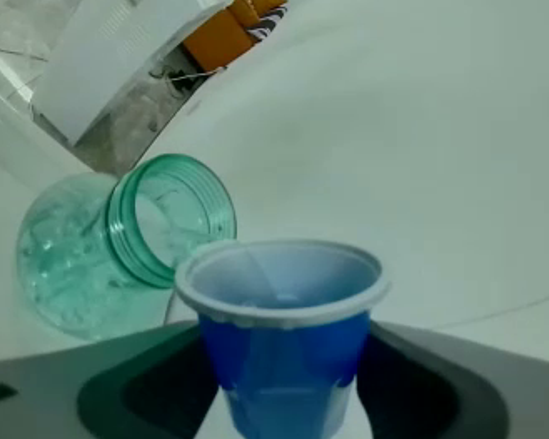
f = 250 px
What's the range from the camera to pixel (x=186, y=117) in cm? Format: JSON
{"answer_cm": 105.3}

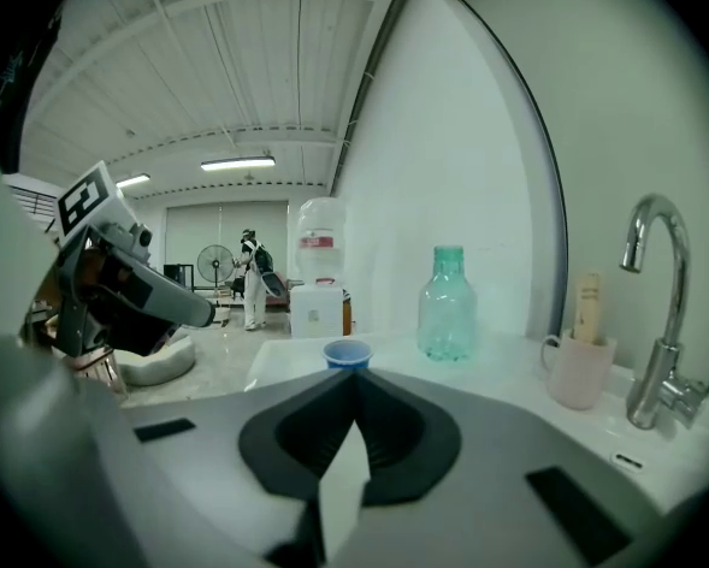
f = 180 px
What's the range from the camera to pixel (x=515, y=201) in cm? Format: JSON
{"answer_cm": 29.4}

